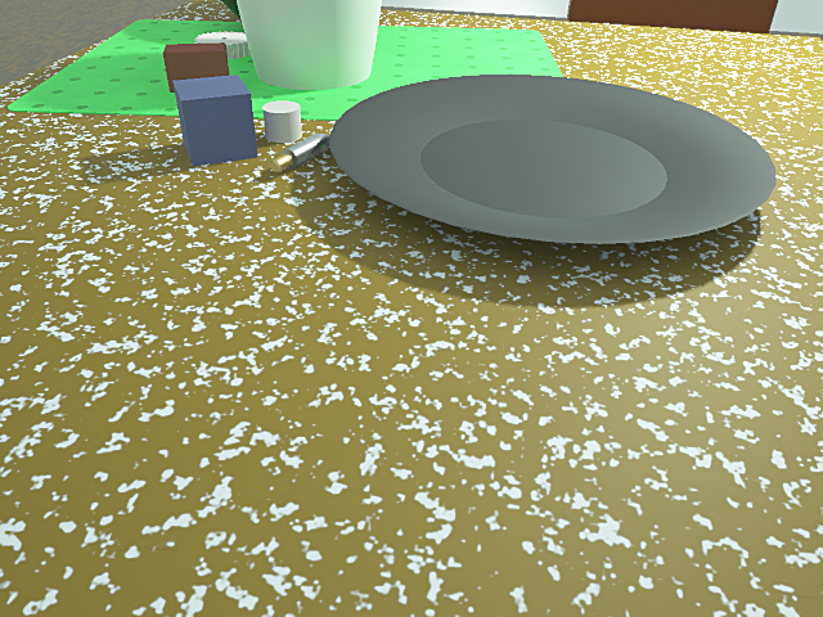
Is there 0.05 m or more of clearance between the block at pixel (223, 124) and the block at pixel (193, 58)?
yes
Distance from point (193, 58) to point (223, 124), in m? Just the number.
0.14
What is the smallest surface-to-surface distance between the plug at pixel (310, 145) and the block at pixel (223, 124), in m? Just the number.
0.02
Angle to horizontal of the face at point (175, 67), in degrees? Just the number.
90
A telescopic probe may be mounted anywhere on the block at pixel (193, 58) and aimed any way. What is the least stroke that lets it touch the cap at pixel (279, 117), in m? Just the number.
0.09
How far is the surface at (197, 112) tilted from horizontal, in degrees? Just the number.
90
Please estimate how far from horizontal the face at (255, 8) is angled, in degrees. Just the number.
82
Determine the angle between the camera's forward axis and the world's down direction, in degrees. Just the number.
55
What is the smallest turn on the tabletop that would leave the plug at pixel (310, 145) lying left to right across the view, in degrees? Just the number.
59
